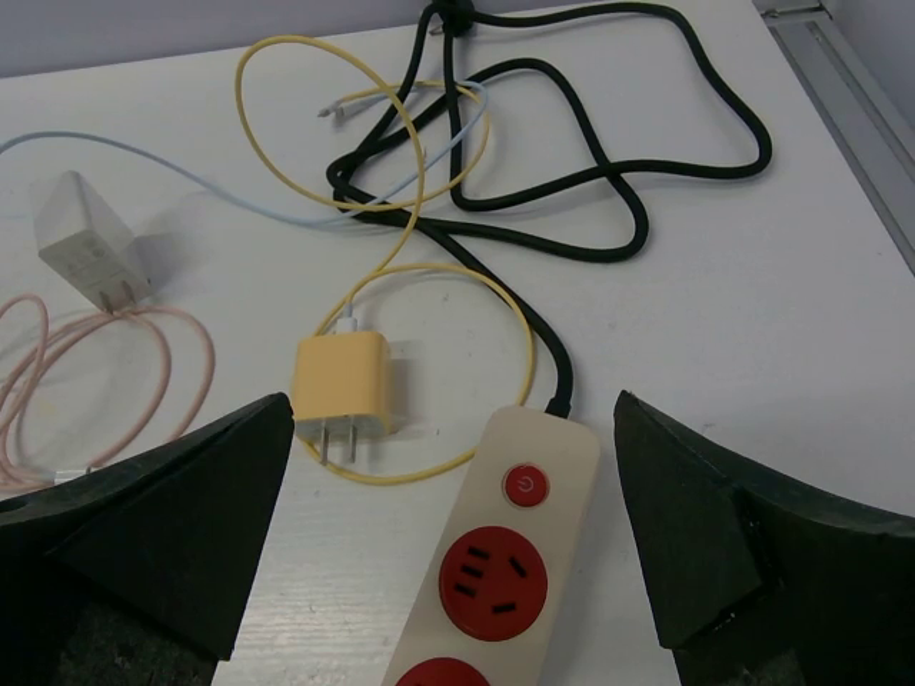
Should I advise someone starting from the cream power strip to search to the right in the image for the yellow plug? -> no
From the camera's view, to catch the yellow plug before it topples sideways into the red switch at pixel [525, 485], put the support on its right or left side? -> right
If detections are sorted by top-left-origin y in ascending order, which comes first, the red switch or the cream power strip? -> the red switch
